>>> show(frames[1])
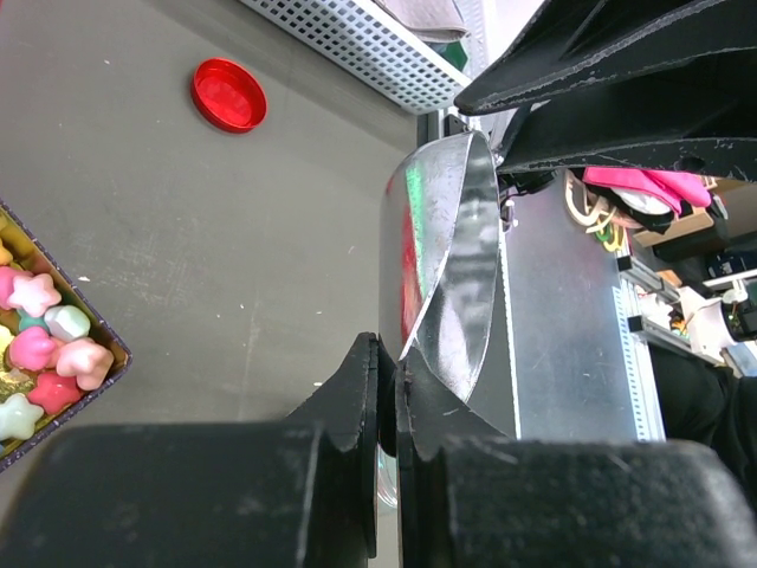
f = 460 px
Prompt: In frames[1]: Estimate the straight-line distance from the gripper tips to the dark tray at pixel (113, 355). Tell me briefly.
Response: 18.5 cm away.

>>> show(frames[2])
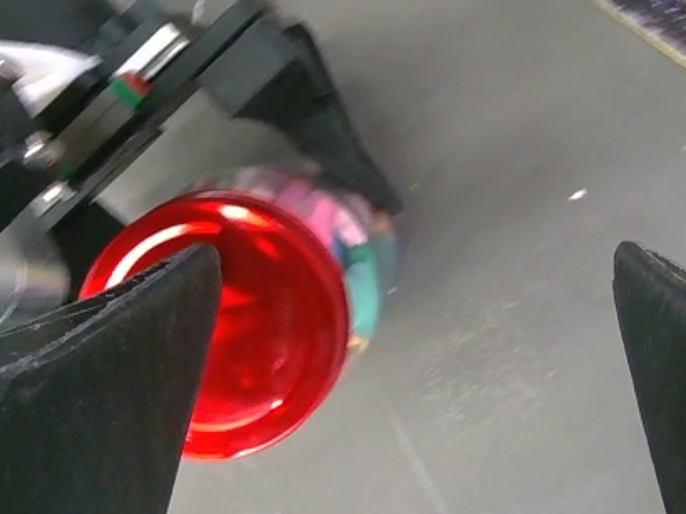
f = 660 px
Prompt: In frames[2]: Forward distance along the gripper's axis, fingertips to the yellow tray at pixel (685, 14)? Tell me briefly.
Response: 11.0 cm from the fingertips.

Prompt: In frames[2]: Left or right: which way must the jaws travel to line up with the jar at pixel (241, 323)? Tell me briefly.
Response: Left, no doubt.

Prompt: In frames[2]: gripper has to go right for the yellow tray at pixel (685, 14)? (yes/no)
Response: Yes

